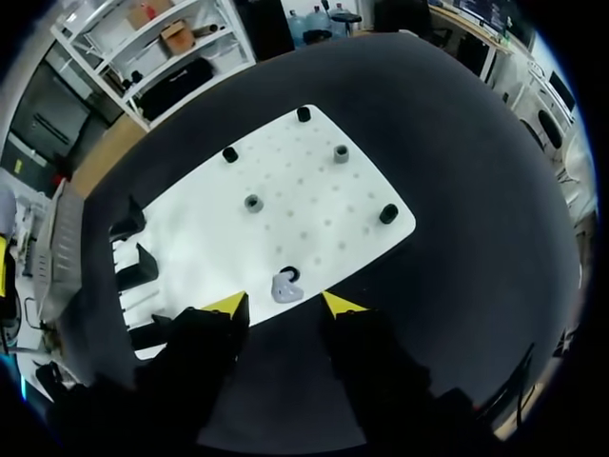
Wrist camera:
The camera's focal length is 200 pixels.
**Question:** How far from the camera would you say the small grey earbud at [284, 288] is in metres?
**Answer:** approx. 0.103 m

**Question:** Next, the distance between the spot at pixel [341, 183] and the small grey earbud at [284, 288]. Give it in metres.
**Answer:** approx. 0.090 m

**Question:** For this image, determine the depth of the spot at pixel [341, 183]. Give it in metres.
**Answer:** approx. 0.150 m

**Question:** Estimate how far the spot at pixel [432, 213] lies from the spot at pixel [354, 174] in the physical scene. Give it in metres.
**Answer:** approx. 0.073 m

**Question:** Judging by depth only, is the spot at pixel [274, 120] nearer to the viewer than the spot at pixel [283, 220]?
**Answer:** no

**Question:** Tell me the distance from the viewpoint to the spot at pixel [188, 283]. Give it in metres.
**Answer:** approx. 0.149 m

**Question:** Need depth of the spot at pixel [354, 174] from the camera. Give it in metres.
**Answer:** approx. 0.150 m

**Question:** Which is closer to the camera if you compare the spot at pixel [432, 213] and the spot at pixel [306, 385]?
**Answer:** the spot at pixel [306, 385]

